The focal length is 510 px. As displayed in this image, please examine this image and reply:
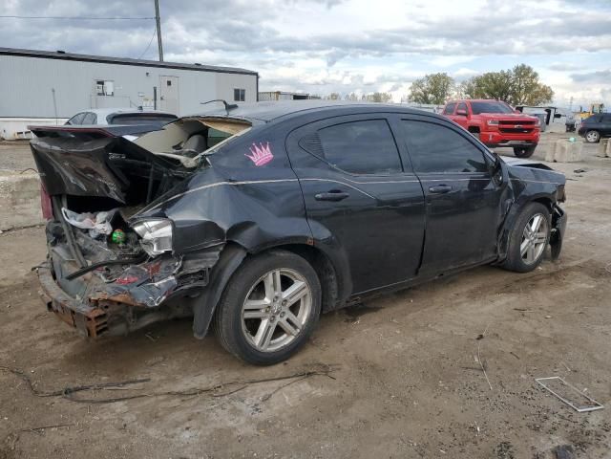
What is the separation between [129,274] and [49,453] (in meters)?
0.99

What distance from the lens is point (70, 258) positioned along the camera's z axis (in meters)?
3.55

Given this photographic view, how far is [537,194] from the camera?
16.7 ft

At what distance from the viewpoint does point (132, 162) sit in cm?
322

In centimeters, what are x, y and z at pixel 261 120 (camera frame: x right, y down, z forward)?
(-31, -76, 354)

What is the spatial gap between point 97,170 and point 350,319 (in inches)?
88.4

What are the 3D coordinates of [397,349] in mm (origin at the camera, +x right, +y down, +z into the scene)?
(669, 870, 3676)

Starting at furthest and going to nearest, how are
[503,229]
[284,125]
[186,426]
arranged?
[503,229], [284,125], [186,426]

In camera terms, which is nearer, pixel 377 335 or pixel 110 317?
pixel 110 317

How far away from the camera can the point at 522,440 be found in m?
2.72

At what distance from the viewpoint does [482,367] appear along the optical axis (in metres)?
3.44

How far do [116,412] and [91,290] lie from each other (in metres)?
0.72

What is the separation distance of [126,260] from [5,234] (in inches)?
176

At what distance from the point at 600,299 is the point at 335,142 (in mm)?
2963

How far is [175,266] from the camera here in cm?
294

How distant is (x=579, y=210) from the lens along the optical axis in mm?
8766

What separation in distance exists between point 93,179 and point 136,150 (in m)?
0.61

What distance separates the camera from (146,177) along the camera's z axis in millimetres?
3469

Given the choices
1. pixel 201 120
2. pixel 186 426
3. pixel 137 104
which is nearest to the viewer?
pixel 186 426

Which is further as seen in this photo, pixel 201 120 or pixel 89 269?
pixel 201 120

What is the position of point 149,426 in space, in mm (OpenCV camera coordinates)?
(-866, 1089, 2811)

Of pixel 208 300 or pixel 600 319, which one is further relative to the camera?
pixel 600 319

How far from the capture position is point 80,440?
106 inches
